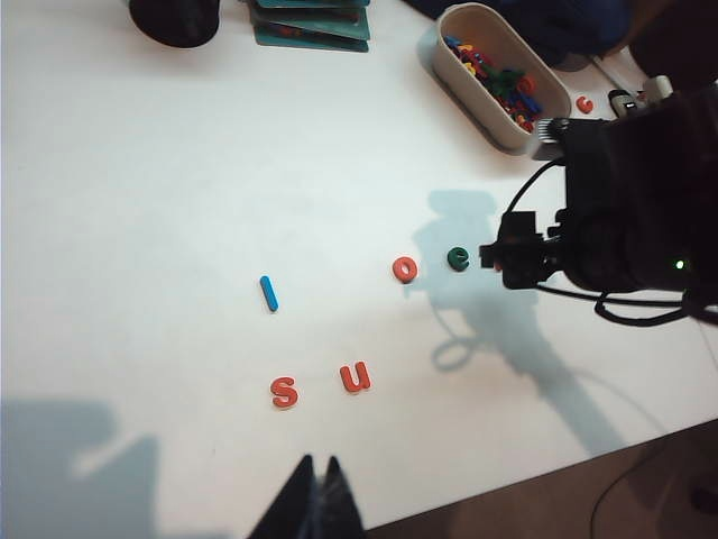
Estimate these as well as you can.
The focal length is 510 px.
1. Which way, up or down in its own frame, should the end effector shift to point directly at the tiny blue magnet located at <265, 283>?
Down
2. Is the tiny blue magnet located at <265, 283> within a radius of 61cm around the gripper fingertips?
Yep
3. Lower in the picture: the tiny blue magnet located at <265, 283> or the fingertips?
The fingertips
